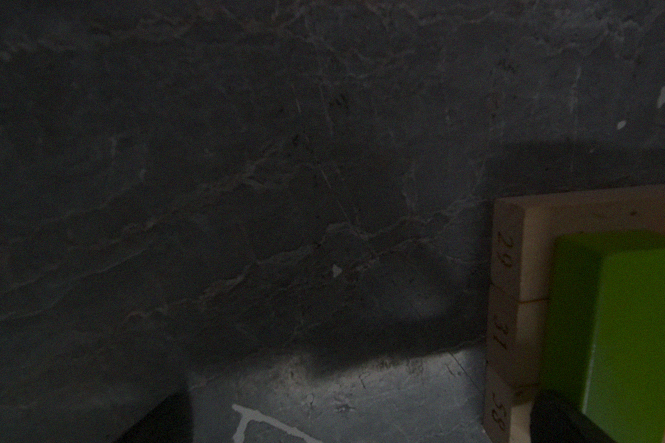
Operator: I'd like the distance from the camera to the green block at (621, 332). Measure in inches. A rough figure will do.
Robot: Estimated at 3 inches.
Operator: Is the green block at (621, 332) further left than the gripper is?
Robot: no
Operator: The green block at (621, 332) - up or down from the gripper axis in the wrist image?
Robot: Head up to aim at the green block at (621, 332).
